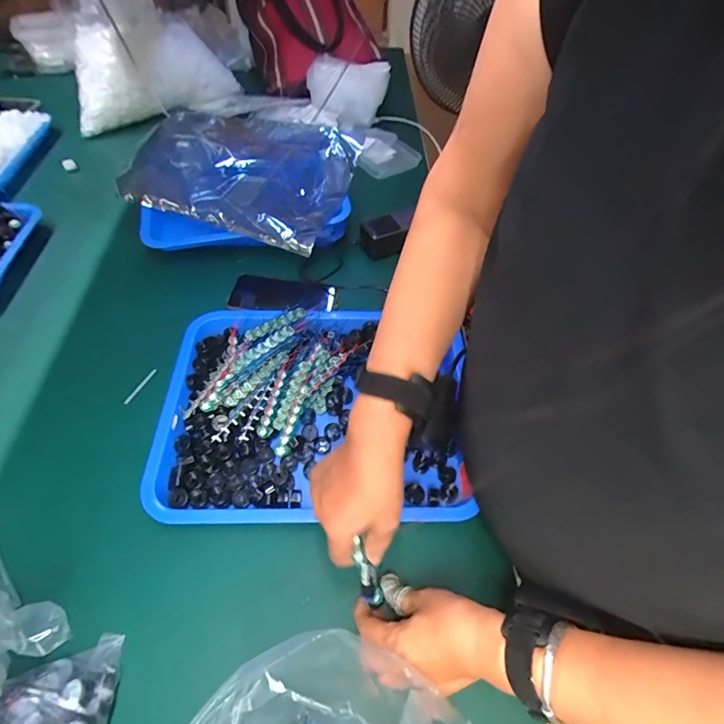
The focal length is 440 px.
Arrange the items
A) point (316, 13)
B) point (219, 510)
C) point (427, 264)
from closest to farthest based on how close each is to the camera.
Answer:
1. point (427, 264)
2. point (219, 510)
3. point (316, 13)

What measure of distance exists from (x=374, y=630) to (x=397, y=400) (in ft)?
0.695

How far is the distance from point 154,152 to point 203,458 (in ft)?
1.659

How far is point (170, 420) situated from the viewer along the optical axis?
53.8 cm

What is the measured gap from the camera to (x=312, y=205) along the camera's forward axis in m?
0.721

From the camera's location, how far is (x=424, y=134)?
3.448 ft

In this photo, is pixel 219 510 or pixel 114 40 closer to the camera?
pixel 219 510

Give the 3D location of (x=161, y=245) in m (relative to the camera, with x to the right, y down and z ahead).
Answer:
(-0.302, -0.176, 0.662)

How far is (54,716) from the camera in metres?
0.348

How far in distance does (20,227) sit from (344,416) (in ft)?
2.012

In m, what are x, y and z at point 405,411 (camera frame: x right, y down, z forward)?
(0.035, 0.041, 0.362)

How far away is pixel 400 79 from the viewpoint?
979 mm

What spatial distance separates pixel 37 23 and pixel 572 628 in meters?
1.259

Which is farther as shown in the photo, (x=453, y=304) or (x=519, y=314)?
(x=453, y=304)

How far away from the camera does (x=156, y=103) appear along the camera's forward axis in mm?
899

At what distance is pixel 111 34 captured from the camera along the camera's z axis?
0.796 metres

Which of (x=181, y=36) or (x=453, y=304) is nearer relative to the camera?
(x=453, y=304)

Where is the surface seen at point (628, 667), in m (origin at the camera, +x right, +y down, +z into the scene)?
(0.160, 0.183, 0.264)

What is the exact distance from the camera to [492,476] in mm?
368

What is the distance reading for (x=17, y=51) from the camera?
866mm

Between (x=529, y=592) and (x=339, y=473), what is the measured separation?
0.192 metres

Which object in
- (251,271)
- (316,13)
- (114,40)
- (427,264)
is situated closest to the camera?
(427,264)

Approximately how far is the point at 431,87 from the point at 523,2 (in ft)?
2.324
